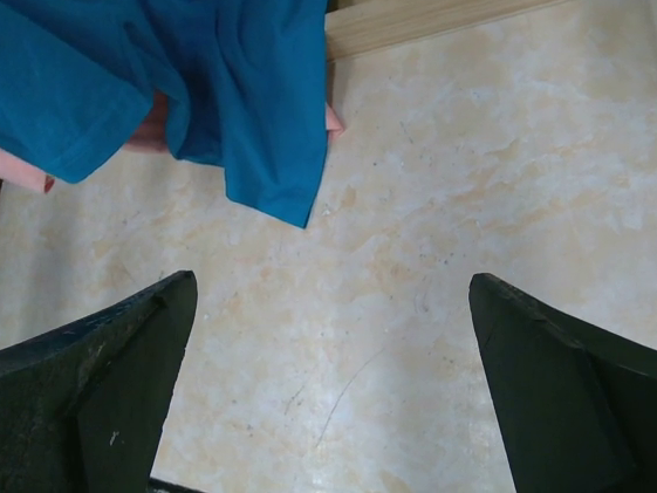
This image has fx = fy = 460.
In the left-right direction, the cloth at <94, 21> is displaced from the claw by 16.2 cm to the left.
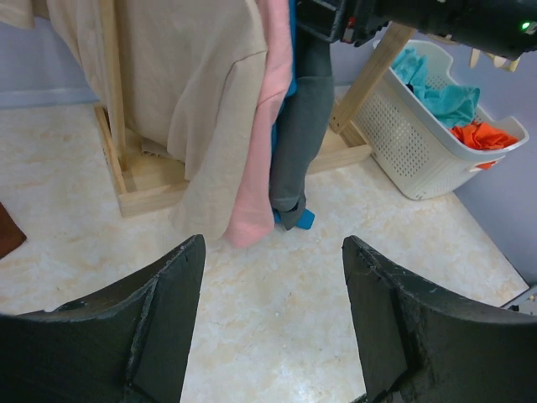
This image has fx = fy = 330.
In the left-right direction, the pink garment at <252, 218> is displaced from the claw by 2.7 cm to the left.
